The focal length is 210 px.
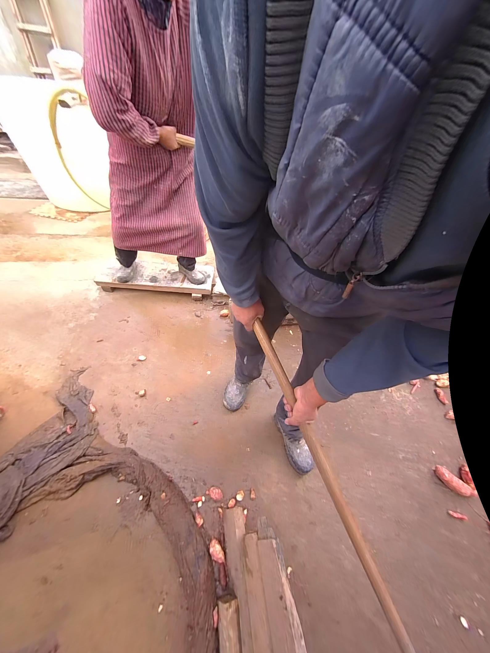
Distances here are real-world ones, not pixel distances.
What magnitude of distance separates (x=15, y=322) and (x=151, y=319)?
2.965 ft

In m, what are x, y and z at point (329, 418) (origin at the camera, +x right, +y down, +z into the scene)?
(0.461, 0.502, 1.143)

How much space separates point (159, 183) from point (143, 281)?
0.733 metres

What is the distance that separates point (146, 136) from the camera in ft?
2.877

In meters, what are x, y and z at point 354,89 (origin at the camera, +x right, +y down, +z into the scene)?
(0.054, -0.116, 0.103)

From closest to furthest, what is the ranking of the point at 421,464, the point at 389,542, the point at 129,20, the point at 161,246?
1. the point at 129,20
2. the point at 389,542
3. the point at 421,464
4. the point at 161,246

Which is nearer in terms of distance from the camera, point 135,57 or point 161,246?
point 135,57

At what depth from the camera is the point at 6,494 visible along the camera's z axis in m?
0.800

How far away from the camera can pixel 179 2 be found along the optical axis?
735mm

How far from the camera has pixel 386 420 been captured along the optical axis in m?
1.180

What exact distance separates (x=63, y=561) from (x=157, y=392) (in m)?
0.650

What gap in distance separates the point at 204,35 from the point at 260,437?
3.885 feet

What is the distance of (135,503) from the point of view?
863mm

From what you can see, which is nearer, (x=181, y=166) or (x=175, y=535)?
(x=175, y=535)

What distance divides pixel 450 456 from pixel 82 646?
164.2 cm

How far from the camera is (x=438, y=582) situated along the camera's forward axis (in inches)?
31.37

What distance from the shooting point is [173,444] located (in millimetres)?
1005

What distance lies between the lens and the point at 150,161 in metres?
1.056

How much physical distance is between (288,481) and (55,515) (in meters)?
0.954

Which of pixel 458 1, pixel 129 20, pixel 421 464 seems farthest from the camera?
pixel 421 464

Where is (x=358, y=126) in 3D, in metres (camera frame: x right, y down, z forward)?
(0.061, -0.108, 0.113)

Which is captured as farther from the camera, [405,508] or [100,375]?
[100,375]

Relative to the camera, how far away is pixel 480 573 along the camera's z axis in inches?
32.08
